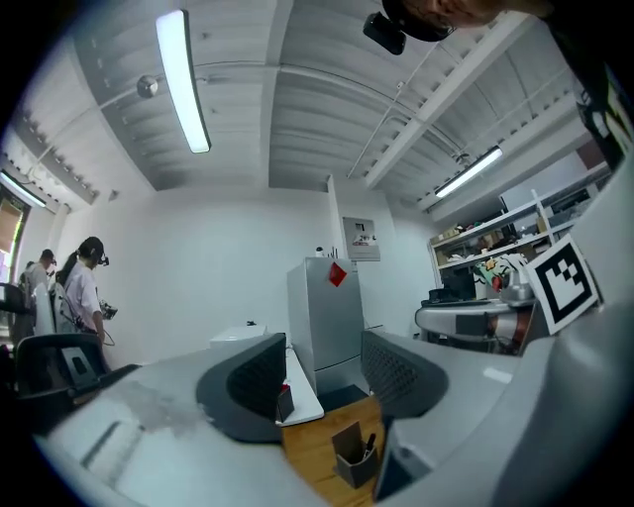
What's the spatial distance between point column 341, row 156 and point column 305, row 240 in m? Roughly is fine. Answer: 1.2 m.
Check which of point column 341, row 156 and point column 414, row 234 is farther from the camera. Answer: Point column 414, row 234.
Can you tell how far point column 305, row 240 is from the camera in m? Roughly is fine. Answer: 1.7 m.
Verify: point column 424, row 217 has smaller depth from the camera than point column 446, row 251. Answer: No.
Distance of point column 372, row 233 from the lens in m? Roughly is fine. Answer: 1.8 m.
